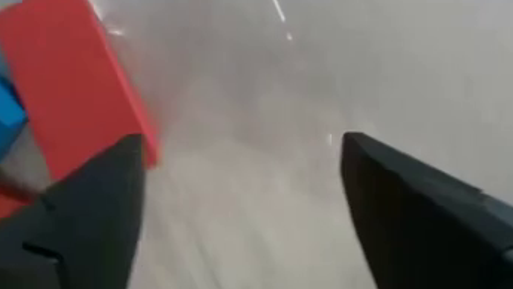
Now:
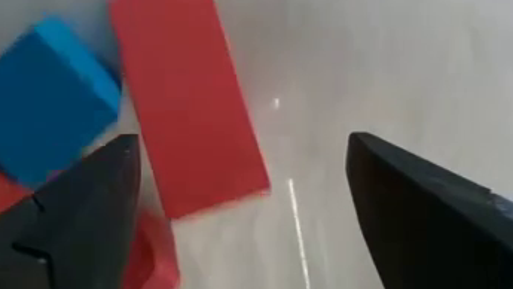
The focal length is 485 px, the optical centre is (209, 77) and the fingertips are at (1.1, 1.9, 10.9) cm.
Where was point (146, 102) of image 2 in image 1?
[37, 105]
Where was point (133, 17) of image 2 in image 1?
[13, 29]
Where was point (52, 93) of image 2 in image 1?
out of view
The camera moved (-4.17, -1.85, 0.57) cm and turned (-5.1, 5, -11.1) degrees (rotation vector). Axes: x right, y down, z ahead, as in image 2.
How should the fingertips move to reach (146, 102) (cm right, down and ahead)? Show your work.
Same point in image 1: (37, 105)
Lens distortion: small
Without the rotation = (37, 105) rotated by (5.1, -5, 11.1) degrees = (-10, 23)
Shift in x = -10 - 146 = -156 px
Pixels from centre = -10 - 209 = -219 px
Depth = (focal length · move right - pixels from centre · move ahead) / shift = (485 · (-4.17) - (-219) · 0.57) / (-156) = (-2022.45 - (-124.83)) / (-156) = -1897.62 / (-156) = 12.2 cm
Right of the camera = (x - centre x) · depth / focal length = (146 - 209) · 12.2 / 485 = -1.6 cm
Down from the camera = (y - centre y) · depth / focal length = (102 - 77) · 12.2 / 485 = 0.6 cm
Offset = (right, down, depth) - fingertips = (-1.6, 0.6, 12.2) - (1.1, 1.9, 10.9) = (-2.7, -1.3, 1.3) cm
Between the fingers? no
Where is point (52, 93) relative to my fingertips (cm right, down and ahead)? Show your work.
Same point in image 1: out of view, so can't triangulate
Depth by eye ≈ 11.2 cm
Right of the camera = (x - centre x) · depth / focal length = (52 - 209) · 11.2 / 485 = -3.6 cm
Down from the camera = (y - centre y) · depth / focal length = (93 - 77) · 11.2 / 485 = 0.4 cm
Offset = (right, down, depth) - fingertips = (-3.6, 0.4, 11.2) - (1.1, 1.9, 10.9) = (-4.7, -1.5, 0.3) cm
Between the fingers? maybe
